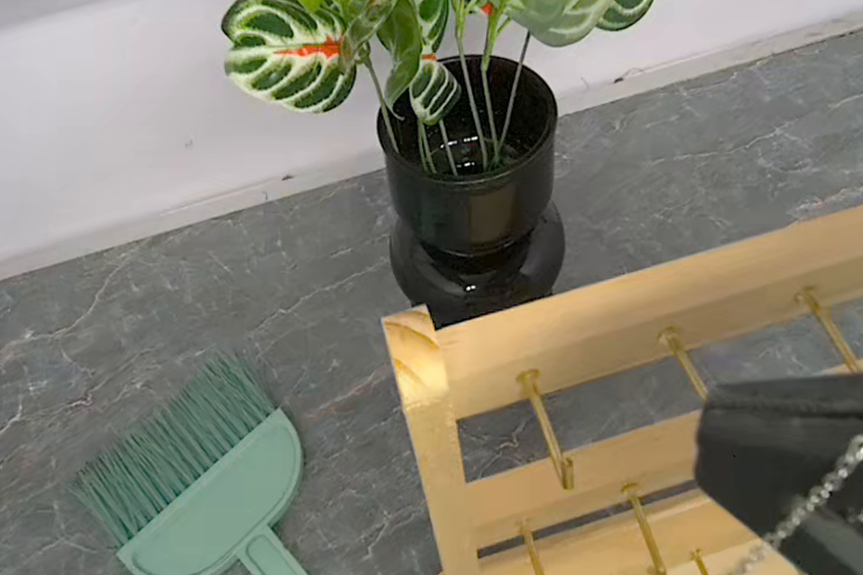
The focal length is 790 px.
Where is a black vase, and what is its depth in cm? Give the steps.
Pixel: (481, 228)
Edge pixels: (392, 196), (552, 180)
Apparent span = √((552 - 392)² + (196 - 180)²) = 161 px
Actual span ≈ 8.1 cm
Distance from the camera = focal length × actual span / apparent span = 790 × 8.1 / 161 = 39.7 cm
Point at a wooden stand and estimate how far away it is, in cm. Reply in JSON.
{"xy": [752, 281], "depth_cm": 21.0}
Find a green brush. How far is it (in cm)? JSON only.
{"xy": [193, 485], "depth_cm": 48.1}
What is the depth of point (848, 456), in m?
0.103
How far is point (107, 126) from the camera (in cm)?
59.2
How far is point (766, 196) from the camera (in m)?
0.586
